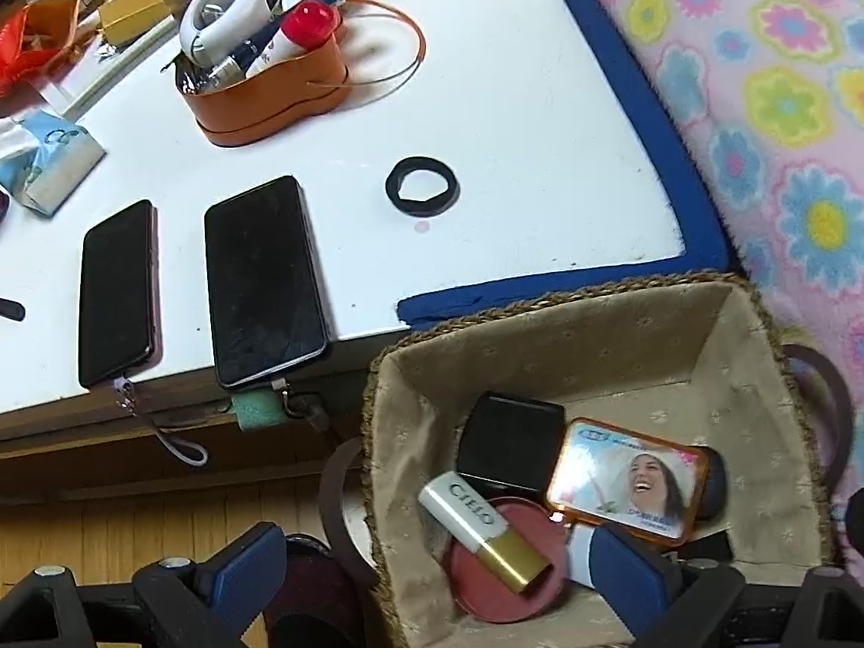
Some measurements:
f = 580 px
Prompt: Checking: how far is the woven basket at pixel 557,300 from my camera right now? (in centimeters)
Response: 31.6 cm

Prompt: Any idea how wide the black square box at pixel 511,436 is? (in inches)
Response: 2.4 in

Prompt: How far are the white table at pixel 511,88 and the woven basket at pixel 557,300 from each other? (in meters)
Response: 0.217 m

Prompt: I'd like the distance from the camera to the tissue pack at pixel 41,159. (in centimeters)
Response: 42.1 cm

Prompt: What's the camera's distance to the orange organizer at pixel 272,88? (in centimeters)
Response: 39.7 cm

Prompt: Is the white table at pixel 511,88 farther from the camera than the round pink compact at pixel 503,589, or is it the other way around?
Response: the white table

